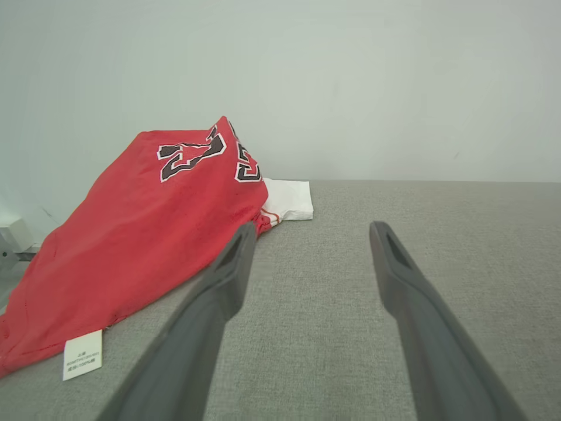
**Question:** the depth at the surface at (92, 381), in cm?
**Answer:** About 20.8 cm.

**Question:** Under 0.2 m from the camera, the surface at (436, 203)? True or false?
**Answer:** false

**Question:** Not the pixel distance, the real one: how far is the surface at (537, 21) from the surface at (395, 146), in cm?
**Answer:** Roughly 33.2 cm.

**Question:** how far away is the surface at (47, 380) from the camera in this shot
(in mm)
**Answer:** 213 mm or so.

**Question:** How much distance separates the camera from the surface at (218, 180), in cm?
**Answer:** Roughly 30.7 cm from the viewpoint.

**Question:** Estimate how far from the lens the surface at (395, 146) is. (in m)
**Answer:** The depth is 0.603 m.

